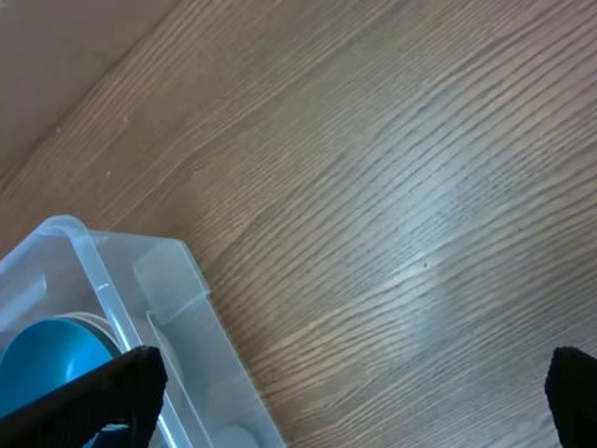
What distance lies between the container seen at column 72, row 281 and the tips of the gripper in inches? Format: JSON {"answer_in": 14.8}
